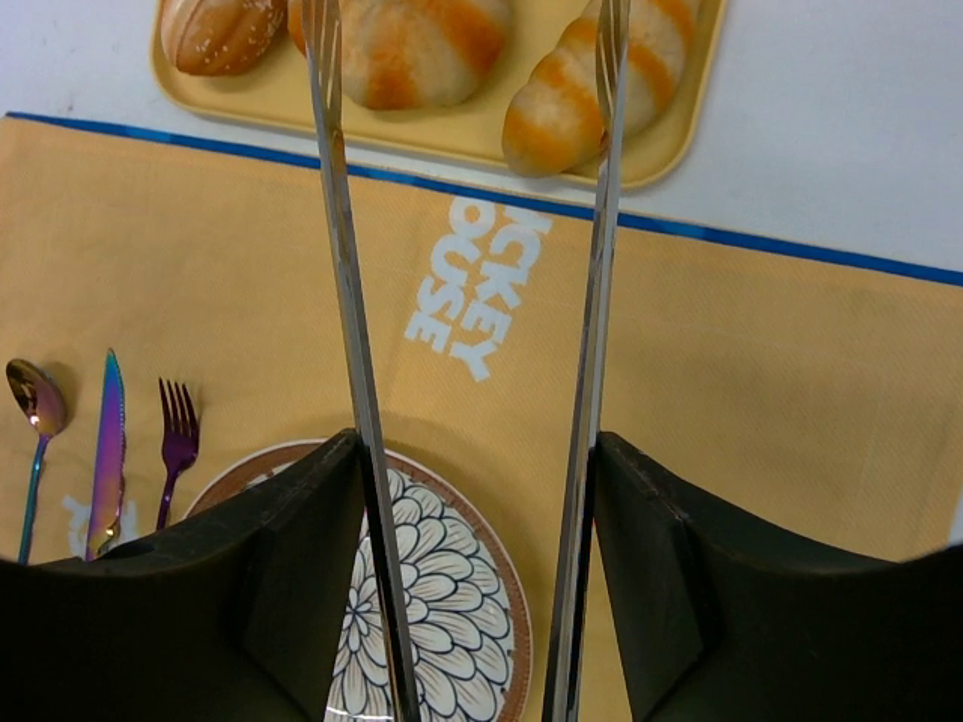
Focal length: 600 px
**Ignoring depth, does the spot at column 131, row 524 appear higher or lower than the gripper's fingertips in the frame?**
Lower.

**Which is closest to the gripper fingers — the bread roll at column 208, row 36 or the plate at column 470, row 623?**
The plate.

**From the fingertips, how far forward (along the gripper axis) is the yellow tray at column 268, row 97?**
About 25.0 cm.

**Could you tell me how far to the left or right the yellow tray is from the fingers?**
Left by 12.0 cm.

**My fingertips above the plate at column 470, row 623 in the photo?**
Yes.

